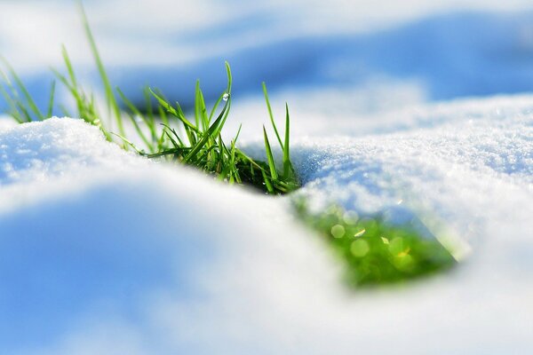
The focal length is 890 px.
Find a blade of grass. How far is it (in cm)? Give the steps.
Pixel: (271, 115)
Opposite edges: (262, 82), (282, 149)
Span in pixels = √((282 − 262)² + (149 − 82)²) = 70 px
Actual span ≈ 4.5 cm
Depth = focal length × actual span / span in pixels = 890 × 4.5 / 70 = 57.2 cm
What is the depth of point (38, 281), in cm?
44.7
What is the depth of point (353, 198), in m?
0.52
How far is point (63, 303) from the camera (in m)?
0.43
